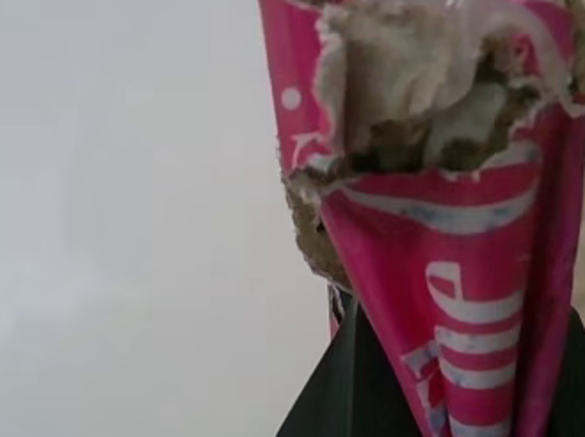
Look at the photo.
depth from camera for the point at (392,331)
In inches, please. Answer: 2.4 in
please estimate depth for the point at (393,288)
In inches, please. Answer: 2.4 in
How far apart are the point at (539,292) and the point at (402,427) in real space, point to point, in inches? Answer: 0.7 in
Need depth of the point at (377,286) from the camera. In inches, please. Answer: 2.4 in
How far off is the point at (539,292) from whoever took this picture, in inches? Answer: 2.4 in
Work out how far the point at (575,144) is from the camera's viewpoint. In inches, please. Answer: 2.3 in
